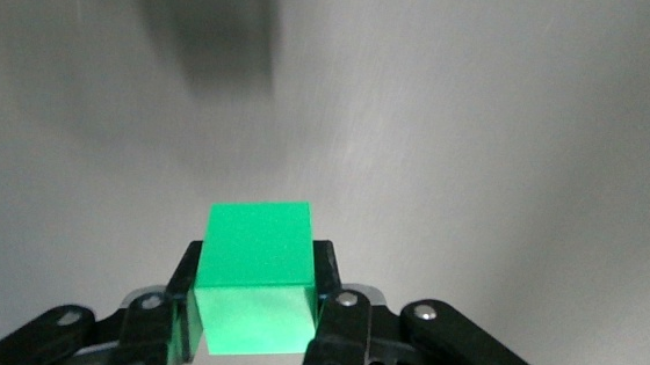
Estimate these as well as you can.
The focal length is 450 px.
the green cube at (257,274) z distance from camera (m): 0.130
required jaw opening for the green cube at (257,274) (m): 0.034
